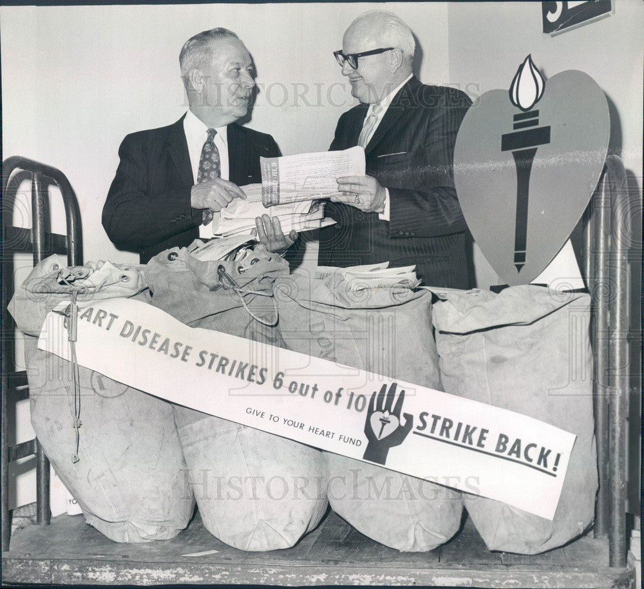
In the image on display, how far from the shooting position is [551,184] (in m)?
1.78

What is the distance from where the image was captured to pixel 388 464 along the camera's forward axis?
170 centimetres

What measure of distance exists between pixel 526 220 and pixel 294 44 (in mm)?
884

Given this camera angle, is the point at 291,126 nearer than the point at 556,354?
No

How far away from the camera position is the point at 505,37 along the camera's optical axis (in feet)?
6.49

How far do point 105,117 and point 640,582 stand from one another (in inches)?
83.7

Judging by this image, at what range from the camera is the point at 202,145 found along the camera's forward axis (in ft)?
6.79

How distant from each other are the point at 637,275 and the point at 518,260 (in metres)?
0.41

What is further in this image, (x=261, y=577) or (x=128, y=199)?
(x=128, y=199)

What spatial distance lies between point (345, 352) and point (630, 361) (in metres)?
0.82

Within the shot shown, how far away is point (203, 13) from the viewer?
200 cm

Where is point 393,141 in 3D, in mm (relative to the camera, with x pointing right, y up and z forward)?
(214, 459, 1941)

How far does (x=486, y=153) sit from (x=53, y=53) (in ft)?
4.48

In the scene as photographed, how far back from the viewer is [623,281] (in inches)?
63.9

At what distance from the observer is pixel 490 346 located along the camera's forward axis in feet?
5.49

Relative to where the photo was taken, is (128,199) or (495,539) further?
(128,199)

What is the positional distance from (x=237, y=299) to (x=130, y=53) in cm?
89

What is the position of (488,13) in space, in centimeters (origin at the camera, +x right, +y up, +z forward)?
(51, 86, 197)

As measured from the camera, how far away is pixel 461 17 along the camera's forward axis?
1992 millimetres

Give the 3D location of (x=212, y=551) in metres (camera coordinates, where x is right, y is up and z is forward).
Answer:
(-0.30, -0.70, 1.76)

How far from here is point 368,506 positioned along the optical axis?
172cm
